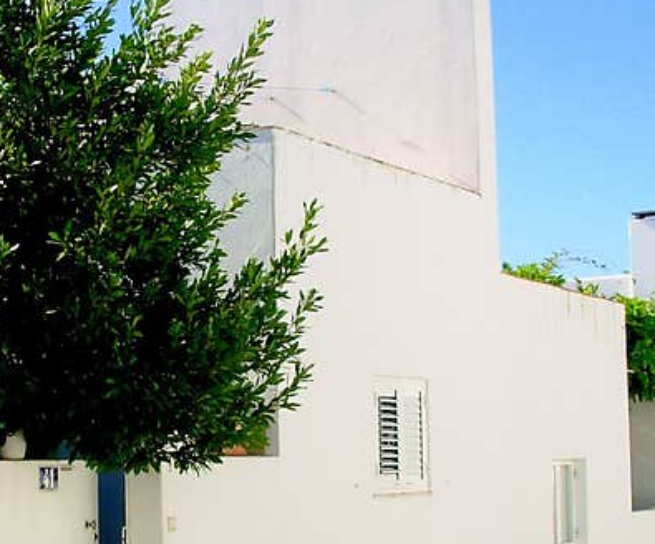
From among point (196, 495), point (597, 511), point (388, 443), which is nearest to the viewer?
point (196, 495)

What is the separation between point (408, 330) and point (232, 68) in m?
4.28

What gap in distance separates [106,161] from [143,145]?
0.35 metres

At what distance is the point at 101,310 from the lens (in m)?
8.08

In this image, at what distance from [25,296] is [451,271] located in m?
5.95

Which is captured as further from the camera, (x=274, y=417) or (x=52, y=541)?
(x=274, y=417)

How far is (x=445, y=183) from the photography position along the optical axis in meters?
13.6

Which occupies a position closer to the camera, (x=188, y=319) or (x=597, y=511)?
(x=188, y=319)

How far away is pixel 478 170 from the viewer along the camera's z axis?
14203 mm

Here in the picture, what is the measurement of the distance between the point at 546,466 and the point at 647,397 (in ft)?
13.3

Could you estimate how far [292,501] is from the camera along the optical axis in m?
10.9

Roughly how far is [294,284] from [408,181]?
2083 millimetres

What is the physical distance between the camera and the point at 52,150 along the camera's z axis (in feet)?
27.9

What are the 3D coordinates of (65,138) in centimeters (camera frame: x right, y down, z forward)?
(-141, -72, 835)

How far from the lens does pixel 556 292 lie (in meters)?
15.8

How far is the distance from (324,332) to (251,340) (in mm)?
2771

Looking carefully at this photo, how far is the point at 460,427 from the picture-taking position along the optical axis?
44.2 ft

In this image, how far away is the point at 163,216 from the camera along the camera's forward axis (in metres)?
8.51

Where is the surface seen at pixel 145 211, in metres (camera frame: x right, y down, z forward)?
(-0.98, -0.32, 8.30)

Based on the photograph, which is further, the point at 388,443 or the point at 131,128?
the point at 388,443

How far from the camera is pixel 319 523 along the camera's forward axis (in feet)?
36.9

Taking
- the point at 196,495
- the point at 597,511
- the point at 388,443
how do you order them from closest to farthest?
1. the point at 196,495
2. the point at 388,443
3. the point at 597,511

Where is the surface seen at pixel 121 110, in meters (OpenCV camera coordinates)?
(-1.15, -0.90, 8.67)
